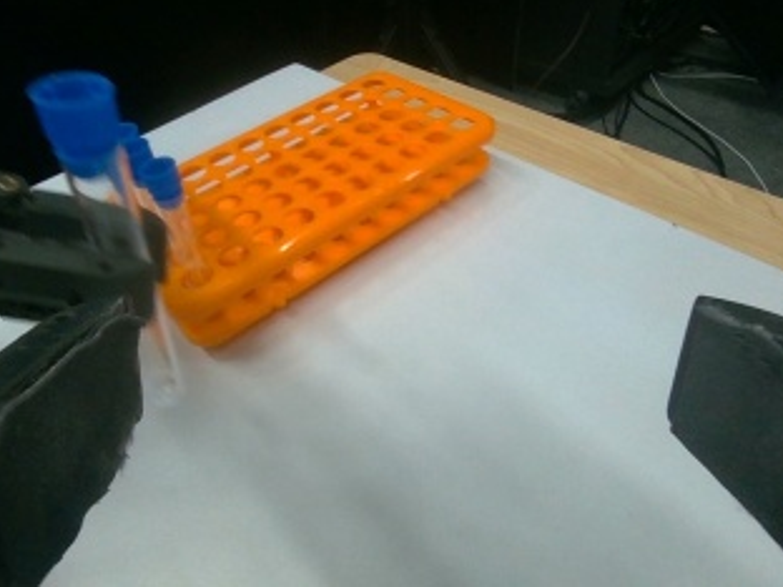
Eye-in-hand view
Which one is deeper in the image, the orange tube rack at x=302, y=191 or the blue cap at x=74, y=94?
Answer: the orange tube rack
